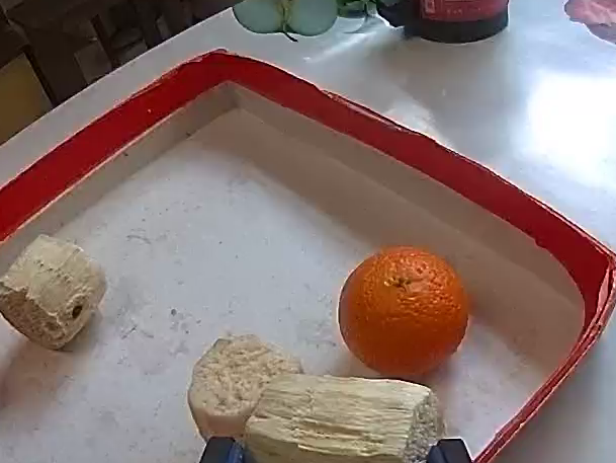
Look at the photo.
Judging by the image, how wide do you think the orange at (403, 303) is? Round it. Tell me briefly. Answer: 4 centimeters, roughly.
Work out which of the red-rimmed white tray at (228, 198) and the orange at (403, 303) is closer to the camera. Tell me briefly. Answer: Closer: the orange
